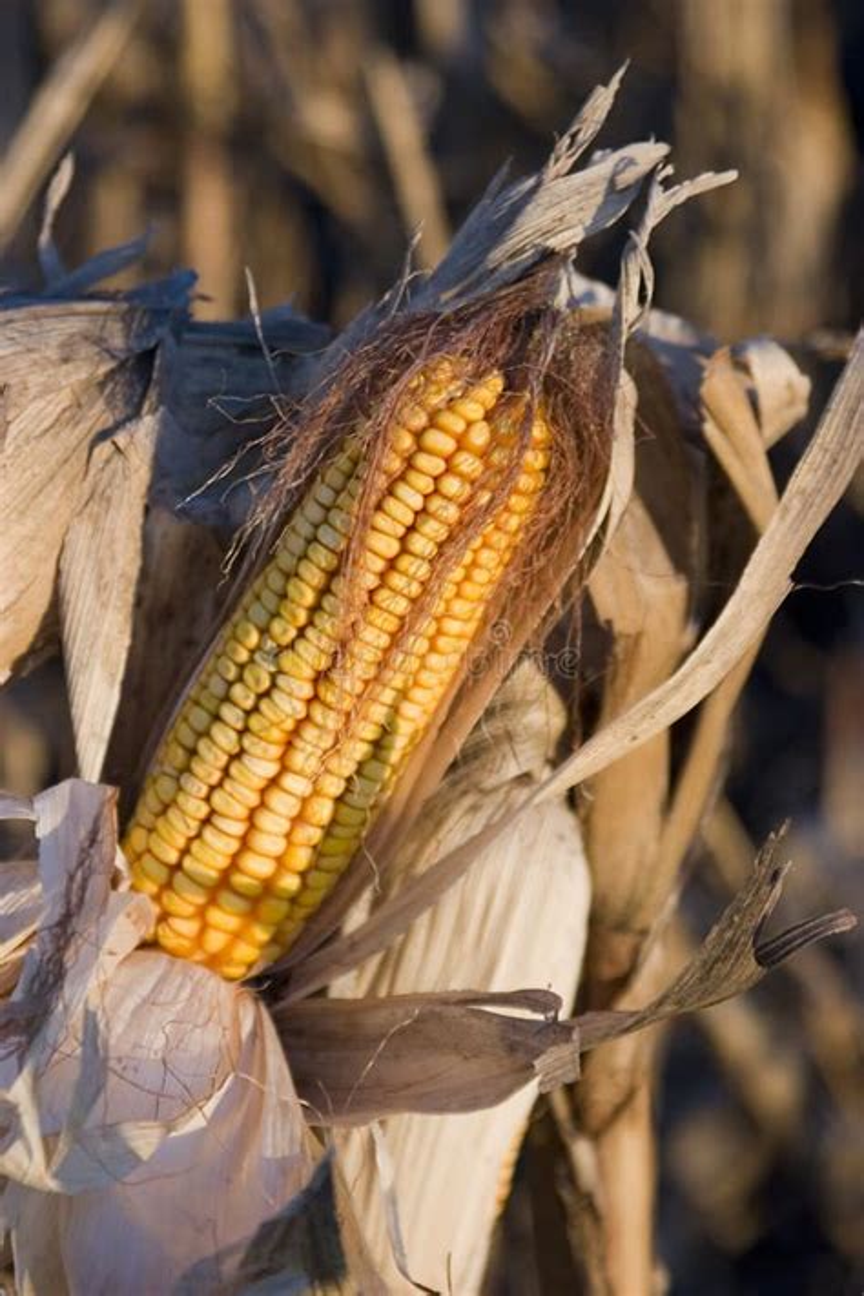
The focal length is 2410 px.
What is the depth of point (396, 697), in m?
0.54
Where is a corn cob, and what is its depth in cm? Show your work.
Pixel: (325, 695)
Opposite edges: (172, 952), (494, 378)
Apparent span = sqrt((494 - 172)^2 + (952 - 378)^2) = 658 px
Real span: about 14.9 cm
Depth = focal length * real span / apparent span = 2410 * 14.9 / 658 = 54.6 cm
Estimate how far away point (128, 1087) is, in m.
0.53
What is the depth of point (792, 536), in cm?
56.2
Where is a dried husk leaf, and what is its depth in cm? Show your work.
Pixel: (104, 582)
Opposite edges: (82, 775), (152, 400)
Apparent span = sqrt((152 - 82)^2 + (775 - 400)^2) = 381 px
Real span: about 9.2 cm
Depth = focal length * real span / apparent span = 2410 * 9.2 / 381 = 58.2 cm
